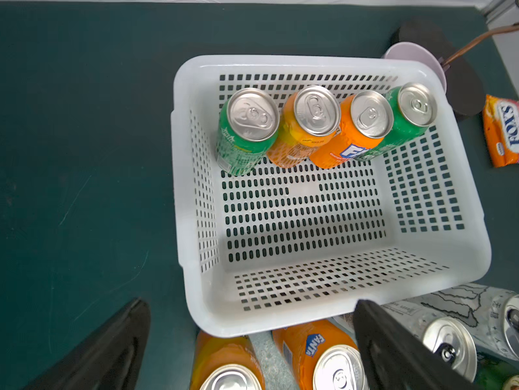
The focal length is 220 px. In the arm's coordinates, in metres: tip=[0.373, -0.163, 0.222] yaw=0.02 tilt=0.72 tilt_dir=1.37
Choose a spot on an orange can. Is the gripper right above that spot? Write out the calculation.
Orange can: at (366, 122)
Spot straight below the gripper: (224, 267)
Offset right in the image ≈ 0.145 m
Offset up in the image ≈ 0.146 m
Image right, in the arm's axes = (cos(yaw), sin(yaw)) = (cos(0.02), sin(0.02)) = (1.000, 0.020)
Image up, in the arm's axes = (-sin(yaw), cos(yaw)) = (-0.020, 1.000)
Move = offset right × image right + offset up × image up = 0.145 × (1.000, 0.020) + 0.146 × (-0.020, 1.000) = (0.142, 0.149) m
Target = tip + move = (0.373, -0.163) + (0.142, 0.149) = (0.515, -0.014) m
Length of the move = √(0.142² + 0.149²) = 0.206 m
Lined up (within 0.02 m)? 0.206 ≥ 0.02, so no
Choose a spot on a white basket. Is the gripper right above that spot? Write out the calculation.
White basket: at (377, 230)
Spot straight below the gripper: (224, 267)
Offset right in the image ≈ 0.236 m
Offset up in the image ≈ 0.044 m
Image right, in the arm's axes = (cos(yaw), sin(yaw)) = (cos(0.02), sin(0.02)) = (1.000, 0.020)
Image up, in the arm's axes = (-sin(yaw), cos(yaw)) = (-0.020, 1.000)
Move = offset right × image right + offset up × image up = 0.236 × (1.000, 0.020) + 0.044 × (-0.020, 1.000) = (0.235, 0.049) m
Target = tip + move = (0.373, -0.163) + (0.235, 0.049) = (0.608, -0.114) m
Length of the move = √(0.235² + 0.049²) = 0.240 m
Lined up (within 0.02 m)? 0.240 ≥ 0.02, so no
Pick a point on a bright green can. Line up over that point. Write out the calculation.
Bright green can: at (249, 114)
Spot straight below the gripper: (224, 267)
Offset right in the image ≈ 0.015 m
Offset up in the image ≈ 0.143 m
Image right, in the arm's axes = (cos(yaw), sin(yaw)) = (cos(0.02), sin(0.02)) = (1.000, 0.020)
Image up, in the arm's axes = (-sin(yaw), cos(yaw)) = (-0.020, 1.000)
Move = offset right × image right + offset up × image up = 0.015 × (1.000, 0.020) + 0.143 × (-0.020, 1.000) = (0.012, 0.143) m
Target = tip + move = (0.373, -0.163) + (0.012, 0.143) = (0.385, -0.020) m
Length of the move = √(0.012² + 0.143²) = 0.144 m
Lined up to begin with (within 0.02 m)? 0.144 ≥ 0.02, so no
